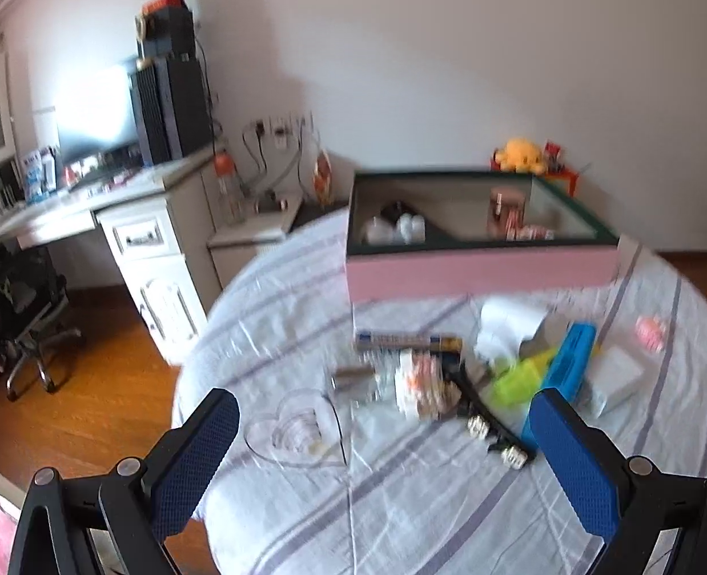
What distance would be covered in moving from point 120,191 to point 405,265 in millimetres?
989

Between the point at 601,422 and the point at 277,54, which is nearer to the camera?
the point at 601,422

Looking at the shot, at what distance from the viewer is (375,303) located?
321 millimetres

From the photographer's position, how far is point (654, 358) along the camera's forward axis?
21.2 cm

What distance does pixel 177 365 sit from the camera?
1270 mm

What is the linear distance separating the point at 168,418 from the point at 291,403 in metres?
1.094

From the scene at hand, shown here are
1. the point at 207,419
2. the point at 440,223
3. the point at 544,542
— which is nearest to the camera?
the point at 207,419

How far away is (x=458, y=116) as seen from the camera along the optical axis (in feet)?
4.110

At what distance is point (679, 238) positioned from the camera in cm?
147.2

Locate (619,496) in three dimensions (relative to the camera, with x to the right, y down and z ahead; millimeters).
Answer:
(55, 45, 48)

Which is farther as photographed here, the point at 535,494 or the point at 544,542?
the point at 535,494

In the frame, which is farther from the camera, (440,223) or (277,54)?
(277,54)

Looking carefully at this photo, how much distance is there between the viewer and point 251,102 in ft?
4.051

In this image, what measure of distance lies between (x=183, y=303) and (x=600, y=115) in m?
1.897

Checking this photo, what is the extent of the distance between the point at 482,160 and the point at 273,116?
88.3 cm

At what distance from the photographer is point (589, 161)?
130.0 centimetres

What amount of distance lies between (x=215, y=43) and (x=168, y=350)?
1231 mm

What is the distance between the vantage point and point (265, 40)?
109.1 centimetres

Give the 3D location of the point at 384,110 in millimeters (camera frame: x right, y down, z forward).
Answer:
(110, -694, 1255)

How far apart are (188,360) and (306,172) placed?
1232mm

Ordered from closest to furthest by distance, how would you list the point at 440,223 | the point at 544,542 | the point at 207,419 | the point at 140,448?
the point at 207,419 < the point at 544,542 < the point at 440,223 < the point at 140,448

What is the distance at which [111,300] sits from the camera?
1718 mm

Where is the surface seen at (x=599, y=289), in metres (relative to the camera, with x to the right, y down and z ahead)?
(0.256, 0.002, 0.303)
